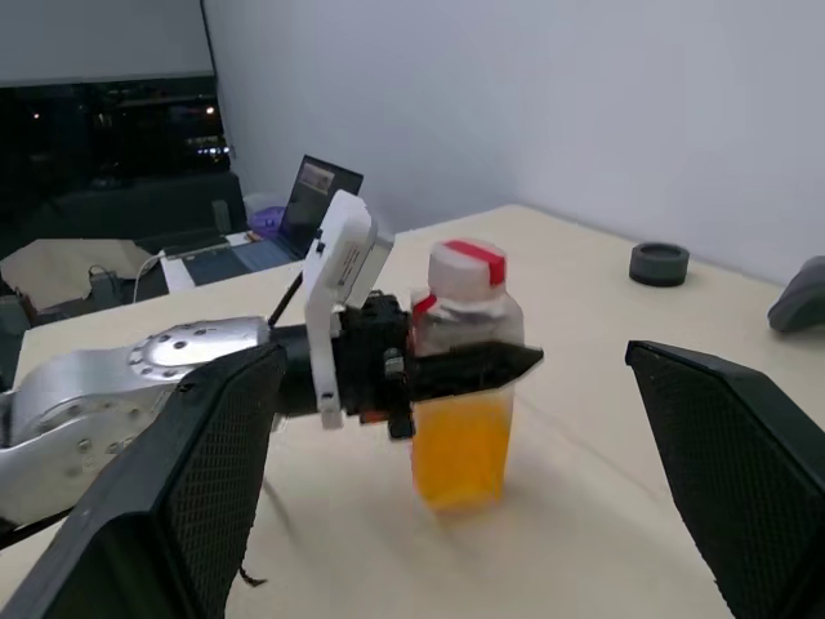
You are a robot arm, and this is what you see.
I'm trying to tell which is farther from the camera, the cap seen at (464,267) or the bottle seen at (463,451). The bottle.
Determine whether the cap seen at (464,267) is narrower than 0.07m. Yes.
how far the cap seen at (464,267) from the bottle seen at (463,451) About 12cm.
